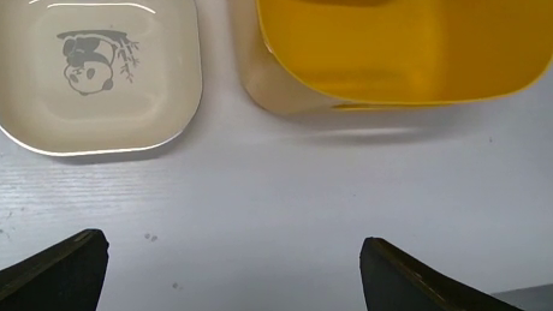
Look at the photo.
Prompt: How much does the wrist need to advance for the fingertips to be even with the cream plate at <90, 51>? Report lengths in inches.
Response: 8.6

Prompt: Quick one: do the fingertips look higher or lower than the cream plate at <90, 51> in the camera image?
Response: lower

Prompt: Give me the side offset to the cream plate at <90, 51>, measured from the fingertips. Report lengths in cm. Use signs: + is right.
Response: -11.4

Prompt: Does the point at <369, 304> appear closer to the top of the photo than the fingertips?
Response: no

